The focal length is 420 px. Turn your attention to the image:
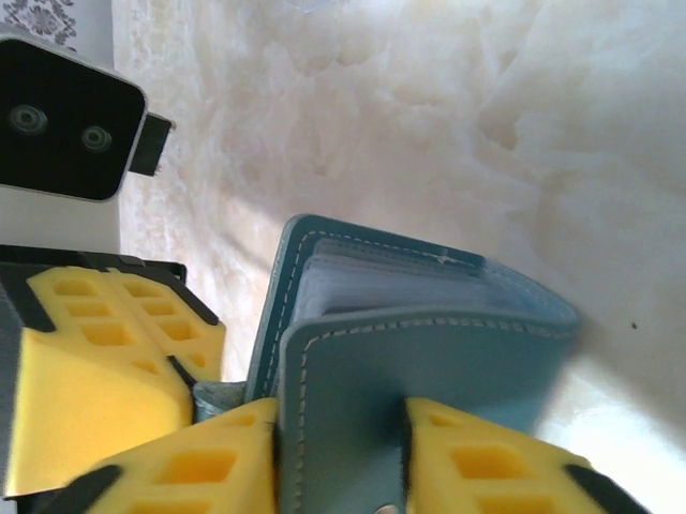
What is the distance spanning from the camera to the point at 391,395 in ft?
0.273

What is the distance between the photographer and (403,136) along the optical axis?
141mm

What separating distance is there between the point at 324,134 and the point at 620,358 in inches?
5.21

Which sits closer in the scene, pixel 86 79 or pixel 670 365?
pixel 670 365

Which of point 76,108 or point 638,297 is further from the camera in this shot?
point 76,108

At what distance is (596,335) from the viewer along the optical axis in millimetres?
97

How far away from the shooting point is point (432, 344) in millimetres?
82

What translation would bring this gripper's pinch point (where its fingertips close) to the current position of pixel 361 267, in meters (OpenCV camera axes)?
(0.004, -0.034, 0.006)

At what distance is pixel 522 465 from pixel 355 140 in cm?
12.6

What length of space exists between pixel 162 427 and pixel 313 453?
1.34 inches

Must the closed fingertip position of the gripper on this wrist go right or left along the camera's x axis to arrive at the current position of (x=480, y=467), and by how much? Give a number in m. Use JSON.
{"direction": "right", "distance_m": 0.023}

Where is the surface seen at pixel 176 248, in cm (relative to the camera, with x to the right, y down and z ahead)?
(-14.9, -1.1, 37.5)

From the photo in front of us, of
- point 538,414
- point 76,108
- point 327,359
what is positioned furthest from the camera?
point 76,108

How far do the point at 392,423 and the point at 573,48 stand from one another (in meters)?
0.093

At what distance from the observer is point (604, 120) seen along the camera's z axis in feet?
0.302

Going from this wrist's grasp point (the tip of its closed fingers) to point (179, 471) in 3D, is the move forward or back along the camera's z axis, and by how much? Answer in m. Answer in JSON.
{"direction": "back", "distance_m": 0.025}

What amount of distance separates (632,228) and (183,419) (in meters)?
0.104

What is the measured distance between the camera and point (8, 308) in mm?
93

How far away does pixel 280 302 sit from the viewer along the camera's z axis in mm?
95

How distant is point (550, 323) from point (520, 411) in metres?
0.025

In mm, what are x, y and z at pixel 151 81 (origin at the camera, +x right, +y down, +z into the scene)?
(-179, -168, 390)

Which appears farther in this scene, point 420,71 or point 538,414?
point 420,71

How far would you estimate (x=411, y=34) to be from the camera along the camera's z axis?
0.133 m

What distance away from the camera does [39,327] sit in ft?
0.295

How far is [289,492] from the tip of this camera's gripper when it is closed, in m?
0.019

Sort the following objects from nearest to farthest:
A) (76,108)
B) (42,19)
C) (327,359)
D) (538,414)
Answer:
(327,359), (538,414), (76,108), (42,19)

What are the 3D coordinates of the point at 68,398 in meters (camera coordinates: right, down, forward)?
(-0.057, 0.028, 0.086)
